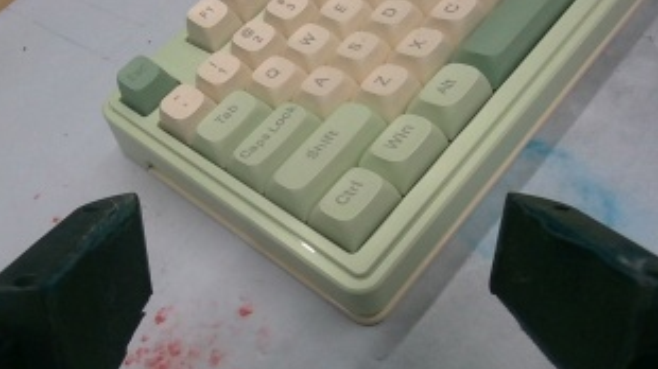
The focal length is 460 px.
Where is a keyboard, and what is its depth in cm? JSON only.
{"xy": [332, 115], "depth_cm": 14.7}
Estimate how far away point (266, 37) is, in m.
0.17
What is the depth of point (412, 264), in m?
0.14
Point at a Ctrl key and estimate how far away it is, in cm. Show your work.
Position in the image: (351, 211)
Opposite edges: (330, 236), (380, 176)
Size in pixels = √((380 - 330)² + (236 - 176)²) = 78 px
Real size ≈ 2.2 cm
Depth = focal length × real size / size in pixels = 460 × 2.2 / 78 = 13.0 cm
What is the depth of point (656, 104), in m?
0.15
